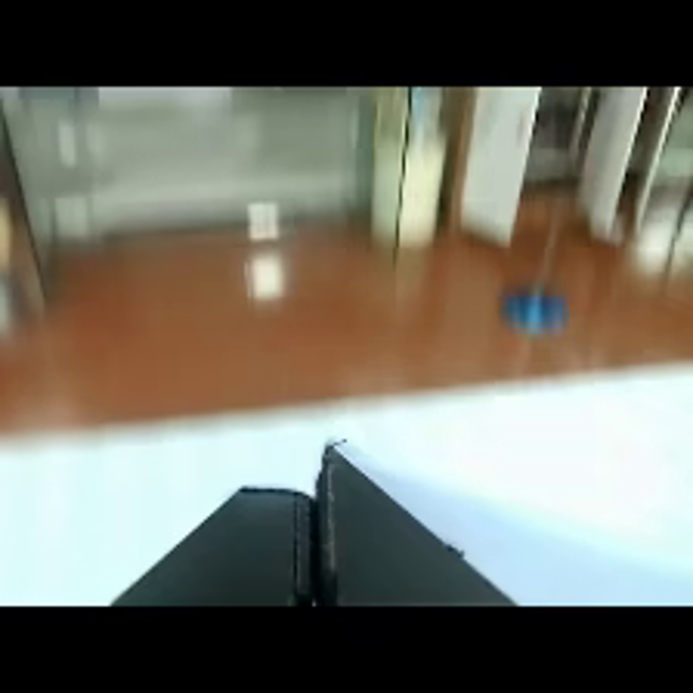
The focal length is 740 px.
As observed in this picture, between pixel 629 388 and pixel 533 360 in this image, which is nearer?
pixel 629 388

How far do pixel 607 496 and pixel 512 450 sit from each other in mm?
133

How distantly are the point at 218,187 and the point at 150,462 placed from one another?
5.267ft

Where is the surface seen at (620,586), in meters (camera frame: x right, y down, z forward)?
(0.333, 0.255, 0.831)

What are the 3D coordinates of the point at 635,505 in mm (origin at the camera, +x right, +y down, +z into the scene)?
(390, 184, 927)

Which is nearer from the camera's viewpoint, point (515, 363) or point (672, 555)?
point (672, 555)

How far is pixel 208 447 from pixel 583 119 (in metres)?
2.024

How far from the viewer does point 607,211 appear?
253.0 cm

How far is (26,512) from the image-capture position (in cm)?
89.3

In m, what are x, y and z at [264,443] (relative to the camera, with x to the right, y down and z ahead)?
(-0.079, 0.115, 1.001)

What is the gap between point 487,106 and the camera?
2.168 m

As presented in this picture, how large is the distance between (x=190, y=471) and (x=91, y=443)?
147 millimetres

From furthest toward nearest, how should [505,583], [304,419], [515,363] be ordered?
[515,363], [304,419], [505,583]

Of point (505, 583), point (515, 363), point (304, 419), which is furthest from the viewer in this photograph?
point (515, 363)

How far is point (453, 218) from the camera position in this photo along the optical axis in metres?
2.431

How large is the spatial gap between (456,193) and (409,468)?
1591 millimetres

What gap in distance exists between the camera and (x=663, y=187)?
2.770 metres

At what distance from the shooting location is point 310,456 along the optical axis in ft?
3.223

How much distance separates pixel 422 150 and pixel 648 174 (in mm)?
909

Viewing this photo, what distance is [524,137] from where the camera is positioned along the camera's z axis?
2.199 m

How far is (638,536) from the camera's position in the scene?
888mm

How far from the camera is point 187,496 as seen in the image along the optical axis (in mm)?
920

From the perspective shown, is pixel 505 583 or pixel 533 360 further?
pixel 533 360
